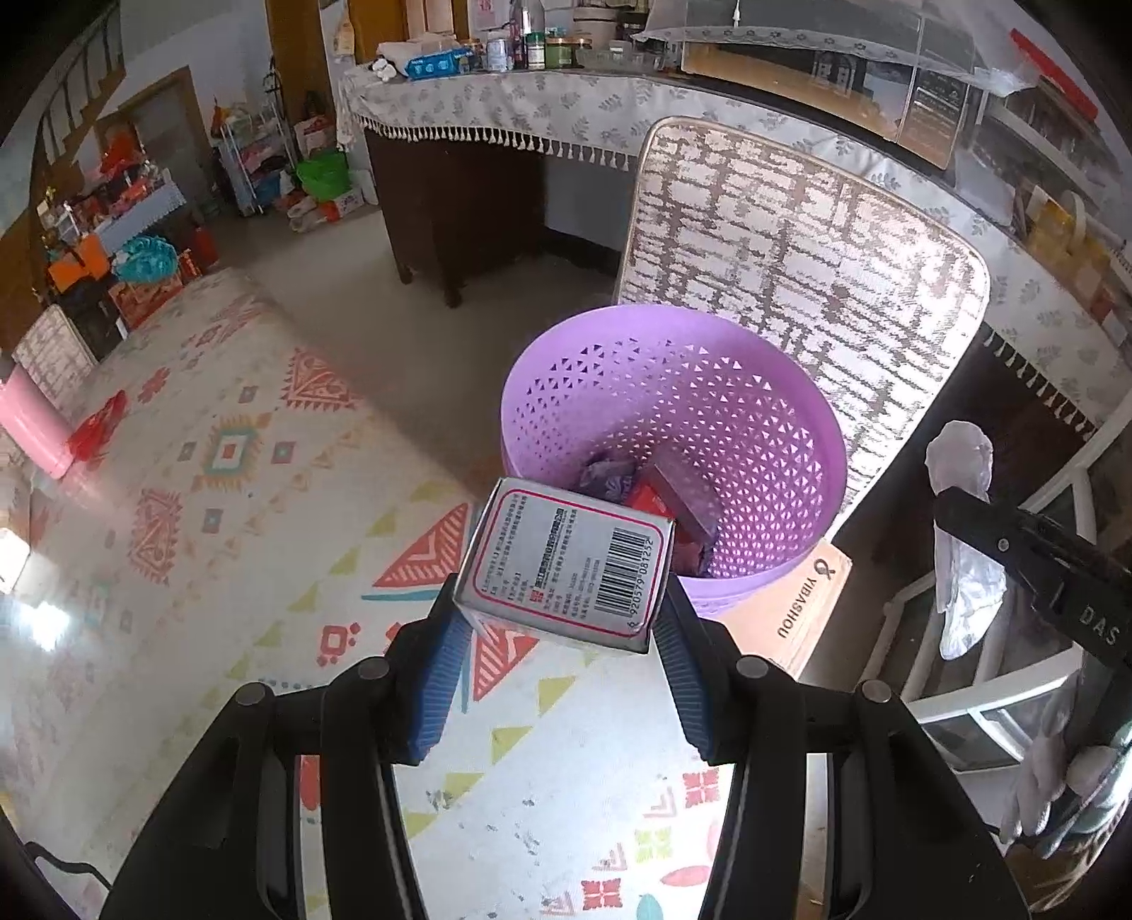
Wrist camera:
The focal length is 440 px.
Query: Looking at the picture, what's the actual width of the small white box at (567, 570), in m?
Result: 0.046 metres
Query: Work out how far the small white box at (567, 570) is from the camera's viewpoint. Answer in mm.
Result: 98 millimetres
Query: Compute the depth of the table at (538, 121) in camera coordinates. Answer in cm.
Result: 72.3 centimetres
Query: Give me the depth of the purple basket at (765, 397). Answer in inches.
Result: 11.9 inches
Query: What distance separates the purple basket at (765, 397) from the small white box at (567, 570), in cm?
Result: 26.6 centimetres
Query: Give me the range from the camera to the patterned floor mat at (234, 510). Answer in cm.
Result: 22.5 centimetres
